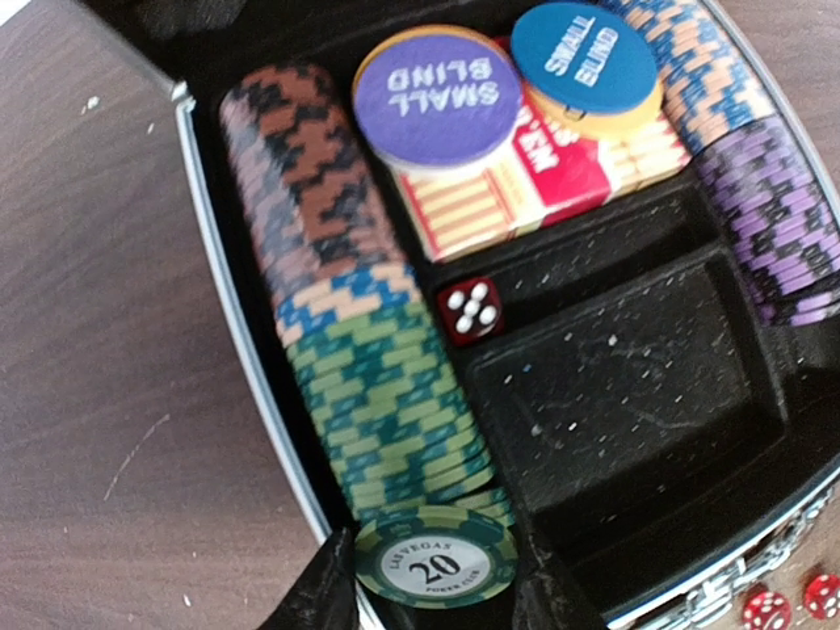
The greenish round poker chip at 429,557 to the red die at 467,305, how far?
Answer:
Around 0.067 m.
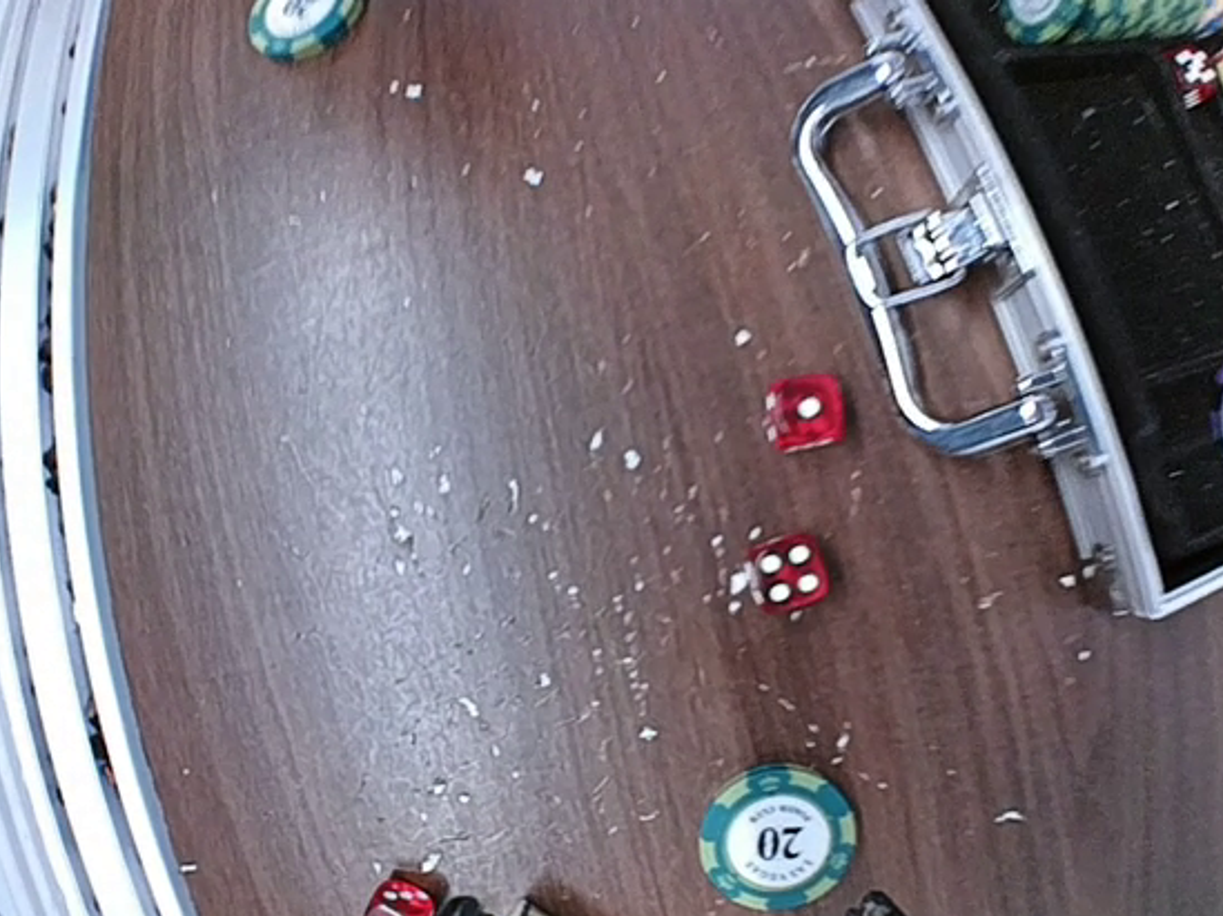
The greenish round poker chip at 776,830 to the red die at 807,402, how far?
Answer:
Around 0.105 m.
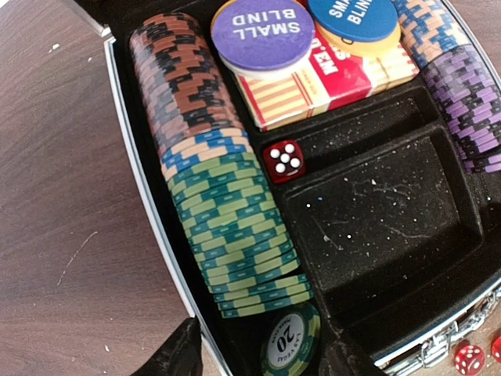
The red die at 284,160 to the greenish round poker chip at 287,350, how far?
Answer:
Around 0.085 m.
